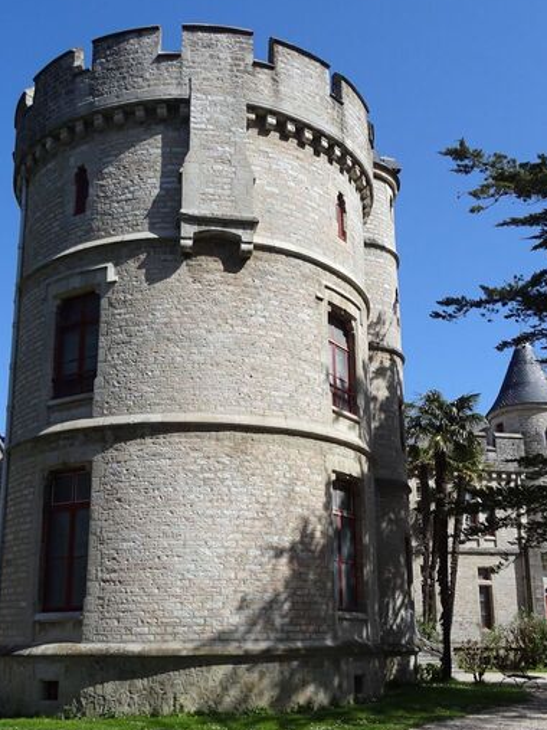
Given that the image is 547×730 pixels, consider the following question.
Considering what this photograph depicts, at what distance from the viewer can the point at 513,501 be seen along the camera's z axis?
53.1 ft

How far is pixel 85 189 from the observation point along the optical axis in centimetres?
1547

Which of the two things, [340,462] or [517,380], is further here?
[517,380]

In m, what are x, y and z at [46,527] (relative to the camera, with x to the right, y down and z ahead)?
(-4.03, 2.89, 13.67)

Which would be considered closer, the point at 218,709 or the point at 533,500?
the point at 218,709

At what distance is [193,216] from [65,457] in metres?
4.85

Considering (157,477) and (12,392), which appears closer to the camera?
(157,477)

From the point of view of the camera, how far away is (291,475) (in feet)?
44.8

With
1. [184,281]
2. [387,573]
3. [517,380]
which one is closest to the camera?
[184,281]

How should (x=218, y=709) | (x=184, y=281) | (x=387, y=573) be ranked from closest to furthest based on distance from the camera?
(x=218, y=709) < (x=184, y=281) < (x=387, y=573)

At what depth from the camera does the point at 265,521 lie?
13080mm

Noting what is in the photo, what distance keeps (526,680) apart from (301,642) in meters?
11.0

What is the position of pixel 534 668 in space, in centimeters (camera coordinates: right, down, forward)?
(918, 1067, 2703)

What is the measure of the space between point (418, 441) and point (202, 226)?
14670mm

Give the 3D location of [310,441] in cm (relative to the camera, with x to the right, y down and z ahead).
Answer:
(66, 139, 1414)

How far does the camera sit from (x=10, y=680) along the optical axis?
13096 mm

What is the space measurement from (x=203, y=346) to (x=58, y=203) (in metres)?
4.63

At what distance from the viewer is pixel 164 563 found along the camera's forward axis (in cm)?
1238

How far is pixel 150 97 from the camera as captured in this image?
1496 cm

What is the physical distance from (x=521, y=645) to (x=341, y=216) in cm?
1779

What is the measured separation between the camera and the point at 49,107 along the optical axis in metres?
16.1

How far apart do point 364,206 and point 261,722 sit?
12.1 meters

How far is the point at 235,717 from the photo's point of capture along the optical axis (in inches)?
454
